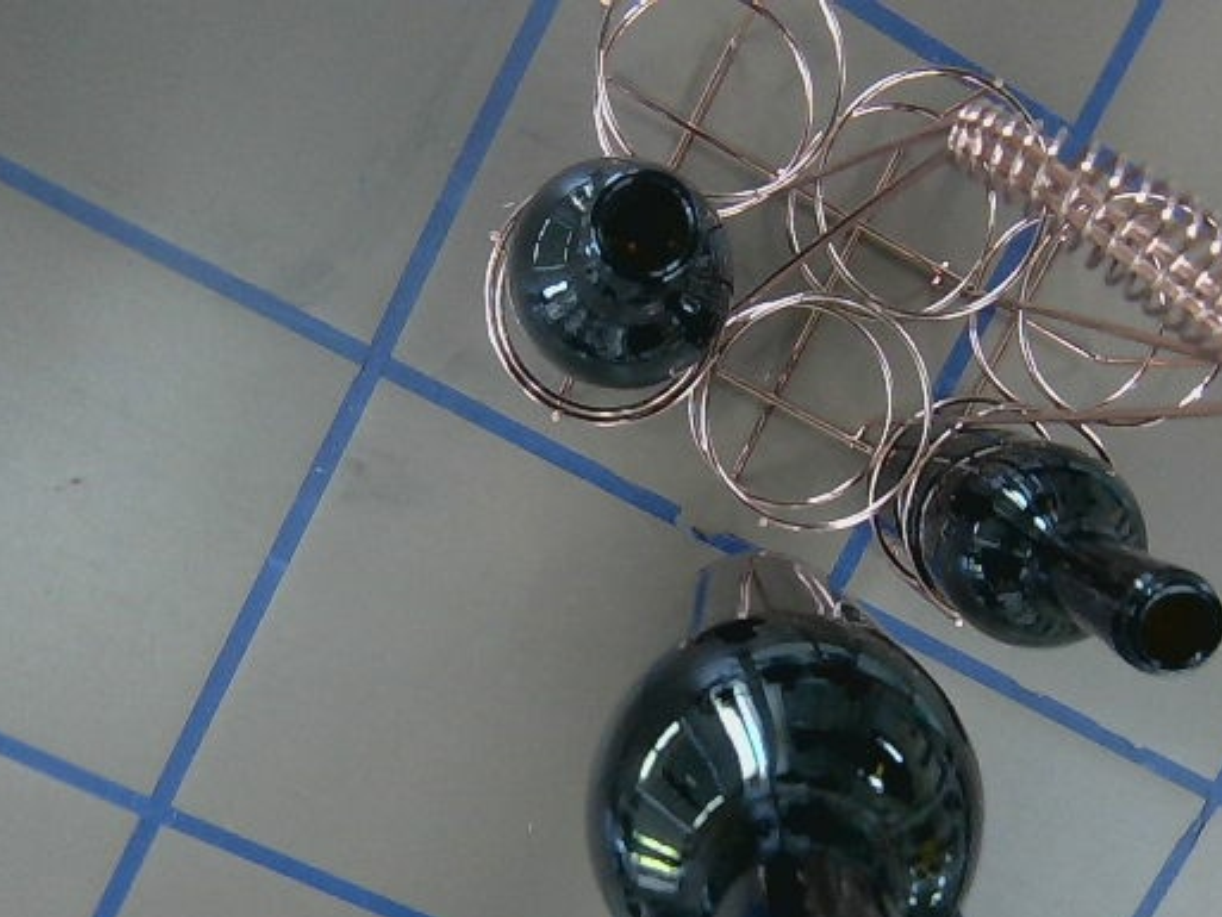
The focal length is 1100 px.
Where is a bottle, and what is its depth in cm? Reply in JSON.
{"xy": [615, 248], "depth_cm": 25.2}
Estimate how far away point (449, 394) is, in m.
0.501
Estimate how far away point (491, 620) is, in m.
0.524
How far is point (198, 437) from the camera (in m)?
0.493
